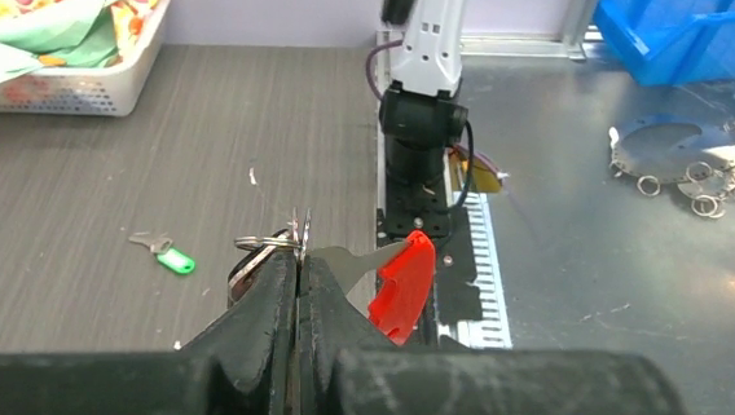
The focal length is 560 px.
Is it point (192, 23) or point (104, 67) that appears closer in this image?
point (104, 67)

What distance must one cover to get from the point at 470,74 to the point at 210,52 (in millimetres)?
397

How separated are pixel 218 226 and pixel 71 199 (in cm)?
18.9

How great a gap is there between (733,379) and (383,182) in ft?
1.258

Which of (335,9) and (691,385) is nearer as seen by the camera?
(691,385)

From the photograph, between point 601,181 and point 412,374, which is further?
point 601,181

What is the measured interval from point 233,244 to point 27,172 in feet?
0.981

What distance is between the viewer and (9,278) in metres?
0.562

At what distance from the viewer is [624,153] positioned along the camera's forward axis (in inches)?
28.80

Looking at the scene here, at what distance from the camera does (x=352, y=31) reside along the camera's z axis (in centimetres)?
87.4

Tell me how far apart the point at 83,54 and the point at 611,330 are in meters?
0.701

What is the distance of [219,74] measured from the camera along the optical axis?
0.809 m

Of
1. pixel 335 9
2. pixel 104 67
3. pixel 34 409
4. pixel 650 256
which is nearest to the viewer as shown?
pixel 34 409

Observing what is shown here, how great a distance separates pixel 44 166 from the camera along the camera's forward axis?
2.200 feet

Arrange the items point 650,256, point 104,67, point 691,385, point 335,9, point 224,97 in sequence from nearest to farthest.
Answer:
point 691,385 < point 650,256 < point 104,67 < point 224,97 < point 335,9

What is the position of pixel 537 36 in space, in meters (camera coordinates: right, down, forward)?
(0.258, -0.264, 0.890)

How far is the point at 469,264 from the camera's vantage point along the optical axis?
60.9cm

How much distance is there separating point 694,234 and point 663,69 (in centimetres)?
26.5

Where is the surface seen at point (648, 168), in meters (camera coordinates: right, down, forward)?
(0.337, -0.047, 0.715)

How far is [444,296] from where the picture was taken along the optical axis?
58.2cm

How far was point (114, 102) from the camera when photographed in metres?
0.702

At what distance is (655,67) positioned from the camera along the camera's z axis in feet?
2.612

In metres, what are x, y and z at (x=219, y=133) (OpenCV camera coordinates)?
(-0.198, -0.098, 0.725)
